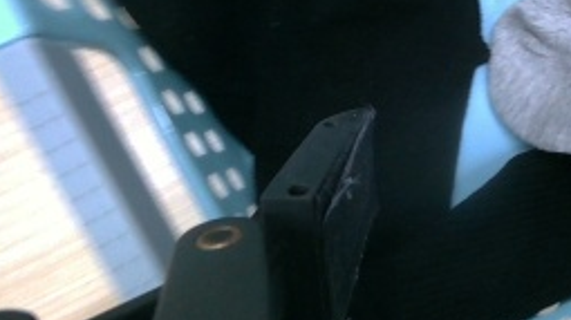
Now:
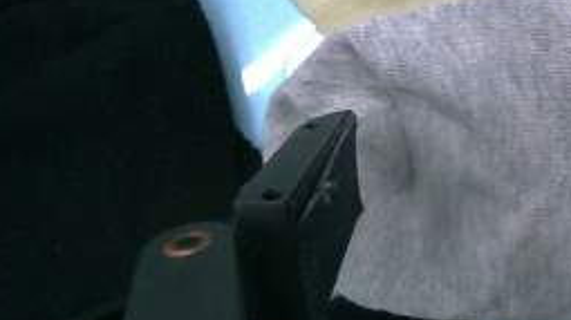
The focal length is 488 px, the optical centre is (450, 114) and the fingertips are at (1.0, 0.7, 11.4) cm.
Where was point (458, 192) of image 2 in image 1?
out of view
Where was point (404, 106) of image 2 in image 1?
out of view
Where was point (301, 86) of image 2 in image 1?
[530, 3]
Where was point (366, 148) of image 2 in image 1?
[561, 51]
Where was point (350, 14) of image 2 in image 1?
out of view
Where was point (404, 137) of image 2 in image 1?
out of view
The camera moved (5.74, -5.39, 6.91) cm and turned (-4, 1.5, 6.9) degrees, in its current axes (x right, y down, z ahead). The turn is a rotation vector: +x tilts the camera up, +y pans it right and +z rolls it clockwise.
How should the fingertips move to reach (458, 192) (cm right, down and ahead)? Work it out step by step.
Same point in image 1: out of view, so can't triangulate
Depth by eye ≈ 11.2 cm
Right of the camera = (x - centre x) * depth / focal length = (458 - 450) * 11.2 / 488 = 0.2 cm
Down from the camera = (y - centre y) * depth / focal length = (192 - 114) * 11.2 / 488 = 1.8 cm
From the fingertips = (right, down, depth) - fingertips = (0.2, 1.8, 11.2) - (1.0, 0.7, 11.4) = (-0.8, 1.1, -0.2) cm
Would closing now pinch that exact spot? yes
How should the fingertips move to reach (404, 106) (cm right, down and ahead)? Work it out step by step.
Same point in image 1: out of view, so can't triangulate
Depth by eye ≈ 12.1 cm
Right of the camera = (x - centre x) * depth / focal length = (404 - 450) * 12.1 / 488 = -1.1 cm
Down from the camera = (y - centre y) * depth / focal length = (106 - 114) * 12.1 / 488 = -0.2 cm
From the fingertips = (right, down, depth) - fingertips = (-1.1, -0.2, 12.1) - (1.0, 0.7, 11.4) = (-2.1, -0.9, 0.7) cm
Would closing now pinch that exact spot? maybe
